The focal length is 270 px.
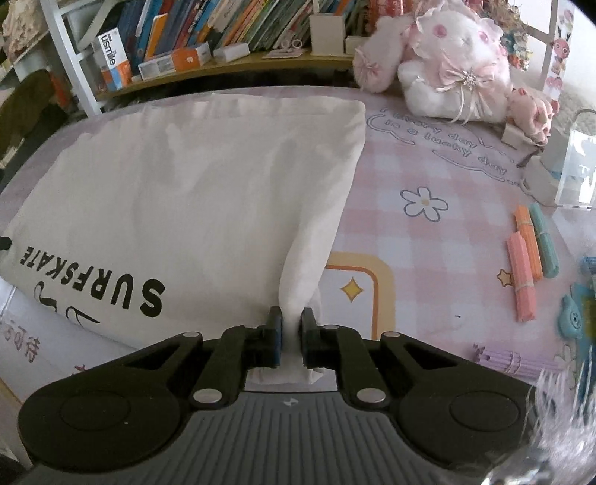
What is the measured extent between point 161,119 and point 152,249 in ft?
0.78

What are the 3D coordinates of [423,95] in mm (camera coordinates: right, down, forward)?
(160, -181, 264)

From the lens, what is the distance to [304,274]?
0.495ft

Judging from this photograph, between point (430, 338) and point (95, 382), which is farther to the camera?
point (430, 338)

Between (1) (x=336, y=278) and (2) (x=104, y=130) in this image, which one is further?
(2) (x=104, y=130)

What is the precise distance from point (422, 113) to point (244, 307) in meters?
0.30

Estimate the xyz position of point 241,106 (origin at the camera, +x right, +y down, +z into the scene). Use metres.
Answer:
(-0.059, -0.178, 0.314)

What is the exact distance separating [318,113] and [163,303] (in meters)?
0.25

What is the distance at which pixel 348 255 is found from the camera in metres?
0.20

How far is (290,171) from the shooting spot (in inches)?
9.46

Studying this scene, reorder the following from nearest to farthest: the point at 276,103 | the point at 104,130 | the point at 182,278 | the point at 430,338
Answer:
the point at 430,338
the point at 182,278
the point at 276,103
the point at 104,130

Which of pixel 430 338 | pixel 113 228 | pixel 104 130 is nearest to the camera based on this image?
pixel 430 338

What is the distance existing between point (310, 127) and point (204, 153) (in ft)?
0.38

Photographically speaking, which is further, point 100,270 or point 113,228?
point 113,228

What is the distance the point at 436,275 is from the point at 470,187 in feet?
0.38

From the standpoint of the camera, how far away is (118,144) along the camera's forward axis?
33.0 centimetres

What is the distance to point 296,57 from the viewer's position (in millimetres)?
376

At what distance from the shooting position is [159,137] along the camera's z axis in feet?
1.03

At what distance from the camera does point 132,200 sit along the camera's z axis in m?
0.25

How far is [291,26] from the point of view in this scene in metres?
0.37

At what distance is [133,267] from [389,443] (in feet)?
0.70

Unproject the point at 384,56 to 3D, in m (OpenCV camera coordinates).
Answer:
(0.128, -0.254, 0.290)

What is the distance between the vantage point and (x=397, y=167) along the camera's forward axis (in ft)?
0.82
